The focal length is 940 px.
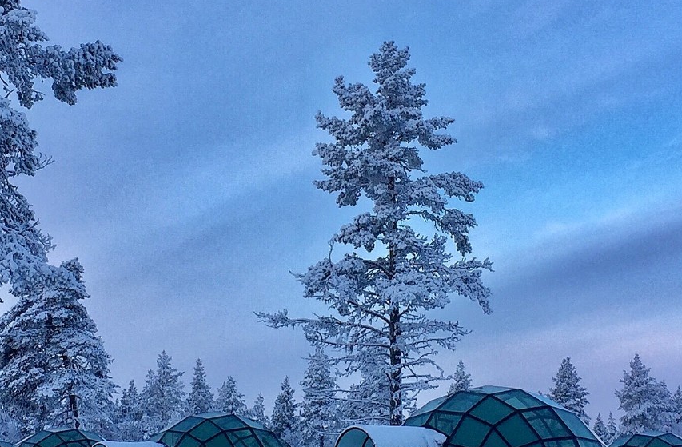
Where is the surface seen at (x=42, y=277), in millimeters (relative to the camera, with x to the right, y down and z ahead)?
(-7416, 1321, 23152)

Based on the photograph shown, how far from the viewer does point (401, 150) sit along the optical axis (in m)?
33.7

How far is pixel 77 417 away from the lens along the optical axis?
45395 millimetres

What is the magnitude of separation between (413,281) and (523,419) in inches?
372

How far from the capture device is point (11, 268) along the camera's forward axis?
22128 millimetres

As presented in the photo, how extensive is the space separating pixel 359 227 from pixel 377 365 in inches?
192

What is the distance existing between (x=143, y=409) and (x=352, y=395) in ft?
147

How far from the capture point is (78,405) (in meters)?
45.4

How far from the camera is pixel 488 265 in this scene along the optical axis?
32825 millimetres

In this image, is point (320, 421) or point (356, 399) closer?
point (356, 399)

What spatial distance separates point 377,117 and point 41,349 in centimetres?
2260

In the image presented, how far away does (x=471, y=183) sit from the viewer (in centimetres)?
3370

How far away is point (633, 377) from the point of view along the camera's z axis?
255 ft

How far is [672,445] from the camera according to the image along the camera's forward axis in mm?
43972

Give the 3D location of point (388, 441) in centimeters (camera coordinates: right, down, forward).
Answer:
(117, 532, 2357)

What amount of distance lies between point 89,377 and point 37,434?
16.0ft

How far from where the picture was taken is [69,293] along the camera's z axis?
4580 centimetres

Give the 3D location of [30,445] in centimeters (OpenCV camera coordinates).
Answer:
(-1306, 931, 3964)

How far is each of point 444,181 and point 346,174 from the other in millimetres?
3504

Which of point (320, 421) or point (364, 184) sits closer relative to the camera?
point (364, 184)
